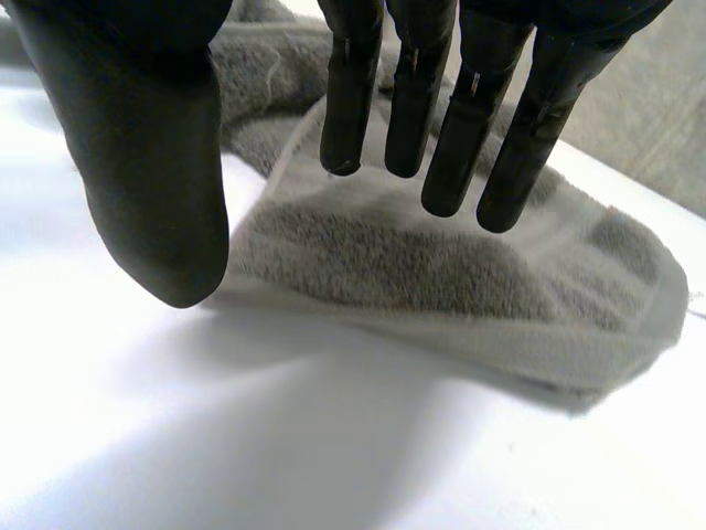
- Estimate the distance between the camera and point (x=704, y=154).
A: 55.1 inches
B: 22.0 inches
C: 34.8 inches
- B
- Point (x=692, y=169) is how far from the camera?
A: 33.8 inches
B: 22.4 inches
- B
- If I'm looking through this camera, how far away is point (x=595, y=82)?
A: 9.7 inches
B: 39.8 inches
C: 15.6 inches
D: 24.9 inches
- D
- Please report the distance between the lens and point (x=687, y=104).
A: 22.1 inches
B: 47.8 inches
C: 10.2 inches
D: 103.3 inches
- A
- Which one is more distant from the lens: point (x=690, y=239) or point (x=595, y=165)?
A: point (x=690, y=239)
B: point (x=595, y=165)
- B
- What depth would a depth sensor at the camera report for point (x=646, y=64)?
A: 39.9 inches
B: 68.9 inches
C: 23.1 inches
D: 13.4 inches
- C
- Could you tell me how far apart point (x=646, y=64) and point (x=595, y=82) really are?
A: 2.5 inches
B: 1.5 inches
C: 4.4 inches
- A
